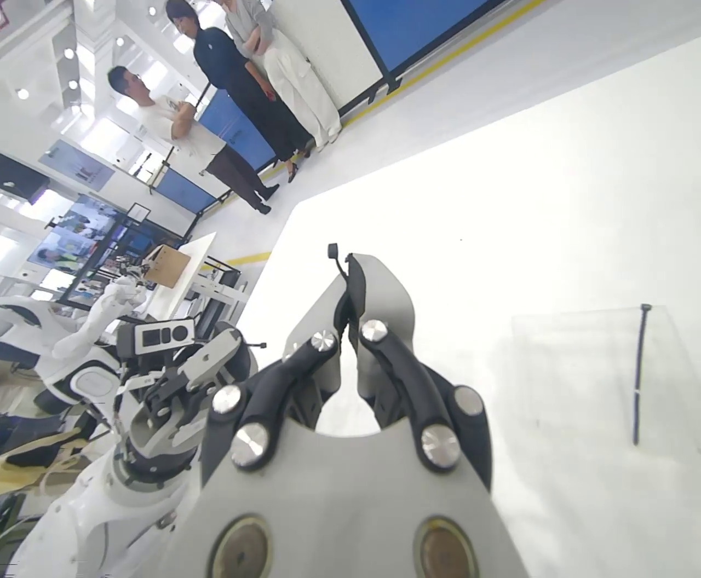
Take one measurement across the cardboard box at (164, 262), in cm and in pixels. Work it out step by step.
Real span ≈ 22.9 cm
Edges: (155, 282), (172, 248)
Apparent span = √((172 − 155)² + (282 − 248)²) = 38 px
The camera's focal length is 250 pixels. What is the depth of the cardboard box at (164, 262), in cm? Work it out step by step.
Depth = focal length × real span / apparent span = 250 × 22.9 / 38 = 150.7 cm
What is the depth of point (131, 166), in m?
3.825
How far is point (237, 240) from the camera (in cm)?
302.3
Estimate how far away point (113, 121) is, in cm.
365.4
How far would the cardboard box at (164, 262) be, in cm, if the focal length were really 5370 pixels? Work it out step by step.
Depth = focal length × real span / apparent span = 5370 × 22.9 / 38 = 3236.1 cm
